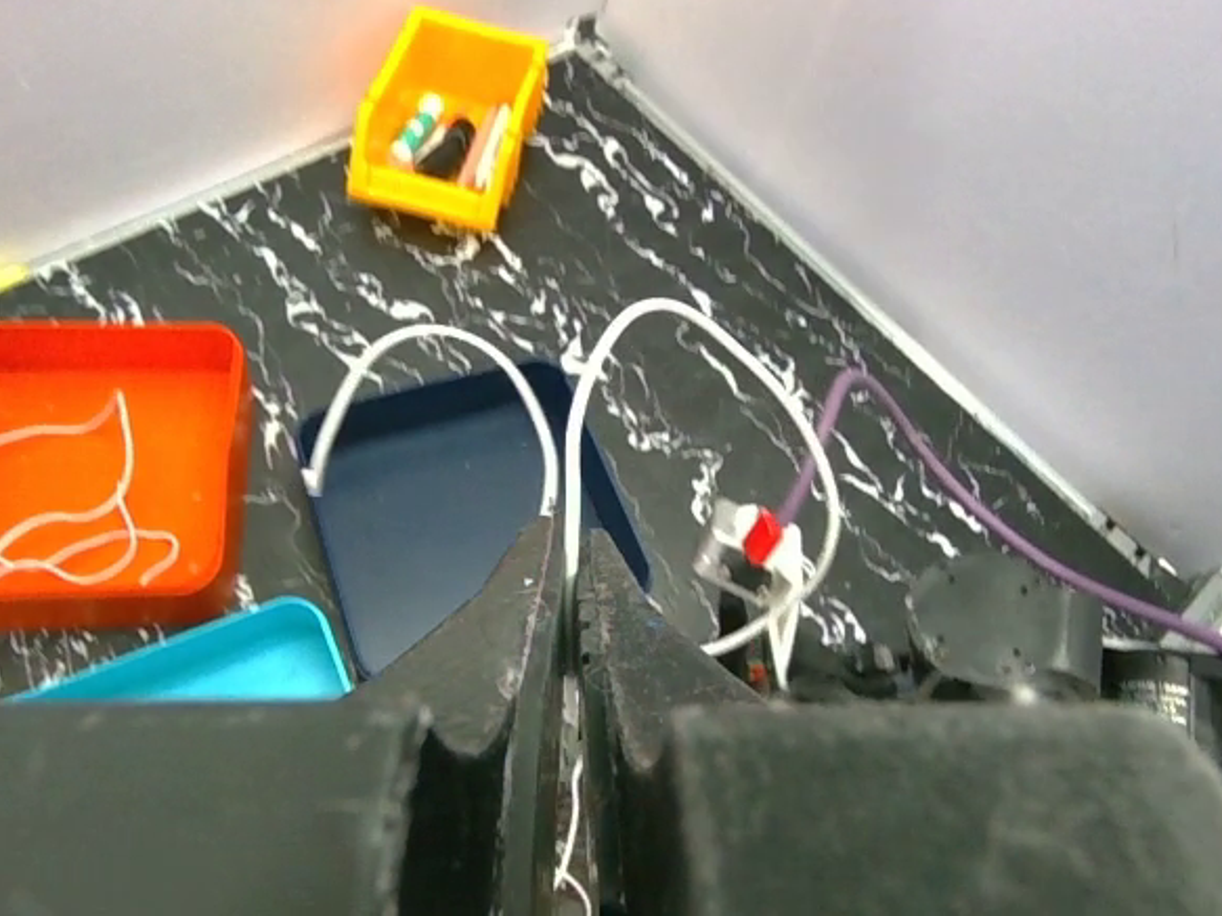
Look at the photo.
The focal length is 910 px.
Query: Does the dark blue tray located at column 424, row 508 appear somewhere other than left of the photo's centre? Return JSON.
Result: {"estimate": "no"}
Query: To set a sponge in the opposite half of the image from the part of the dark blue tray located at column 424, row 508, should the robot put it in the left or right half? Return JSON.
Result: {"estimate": "right"}
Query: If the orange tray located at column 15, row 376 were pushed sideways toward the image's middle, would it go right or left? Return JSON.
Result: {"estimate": "right"}
